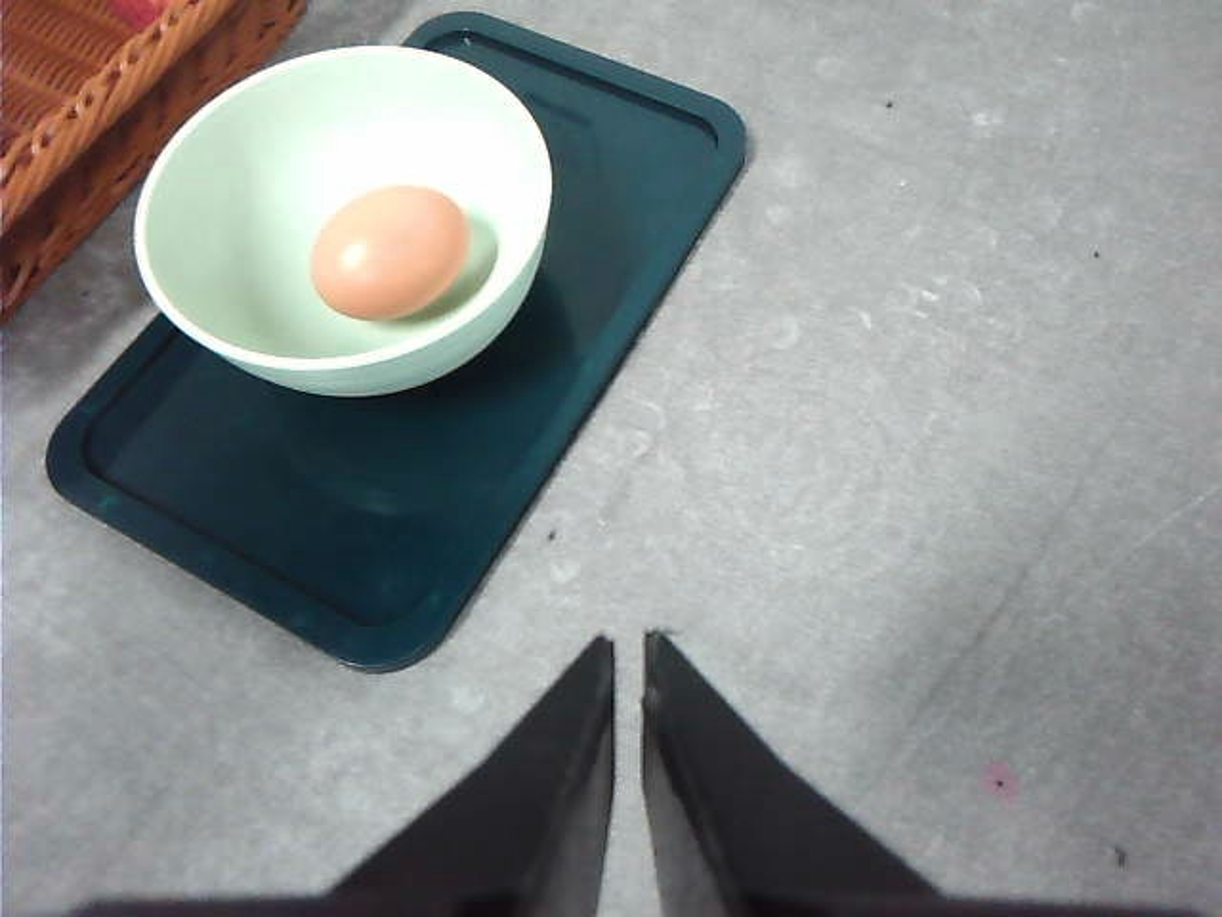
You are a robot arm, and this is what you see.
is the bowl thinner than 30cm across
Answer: Yes
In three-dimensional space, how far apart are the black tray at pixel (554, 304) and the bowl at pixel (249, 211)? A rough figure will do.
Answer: Roughly 11cm
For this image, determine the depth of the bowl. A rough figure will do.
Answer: Roughly 31cm
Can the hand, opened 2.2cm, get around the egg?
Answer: No
